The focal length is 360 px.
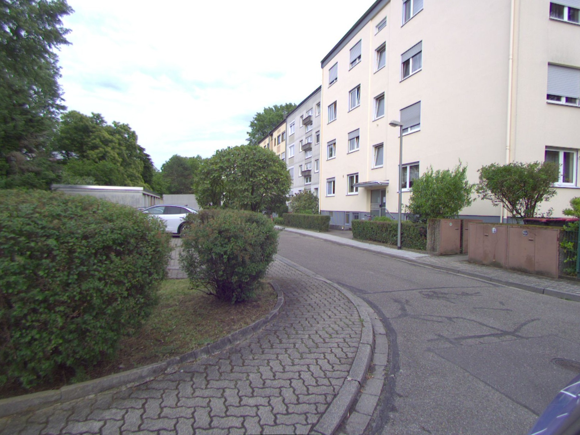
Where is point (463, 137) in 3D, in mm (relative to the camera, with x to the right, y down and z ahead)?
(6919, -3073, 14498)

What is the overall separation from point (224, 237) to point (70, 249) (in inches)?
82.3

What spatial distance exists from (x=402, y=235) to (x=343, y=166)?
496 inches

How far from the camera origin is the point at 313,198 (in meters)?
30.2

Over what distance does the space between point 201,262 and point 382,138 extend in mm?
17650

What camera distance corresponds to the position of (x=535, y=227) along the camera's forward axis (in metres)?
8.38

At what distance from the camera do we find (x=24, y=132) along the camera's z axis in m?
19.3

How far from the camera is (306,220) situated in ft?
77.1

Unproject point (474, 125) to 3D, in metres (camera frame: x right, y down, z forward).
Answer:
(7.08, -3.40, 13.90)

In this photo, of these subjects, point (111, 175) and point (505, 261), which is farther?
point (111, 175)

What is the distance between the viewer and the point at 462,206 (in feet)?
40.4

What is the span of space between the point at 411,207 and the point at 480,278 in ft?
17.0

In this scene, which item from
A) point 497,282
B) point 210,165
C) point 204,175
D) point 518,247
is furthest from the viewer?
point 518,247

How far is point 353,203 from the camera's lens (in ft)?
78.3

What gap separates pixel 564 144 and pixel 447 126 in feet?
13.4

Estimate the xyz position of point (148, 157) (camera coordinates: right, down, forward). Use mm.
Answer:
(-24087, -9839, 60766)

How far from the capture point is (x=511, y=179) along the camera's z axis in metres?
9.20

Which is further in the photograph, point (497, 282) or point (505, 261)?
point (505, 261)

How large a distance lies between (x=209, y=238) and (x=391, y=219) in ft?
43.4

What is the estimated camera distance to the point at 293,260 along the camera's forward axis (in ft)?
34.1

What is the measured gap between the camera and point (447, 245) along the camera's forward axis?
11506mm

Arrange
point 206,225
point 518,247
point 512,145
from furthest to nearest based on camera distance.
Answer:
point 512,145
point 518,247
point 206,225
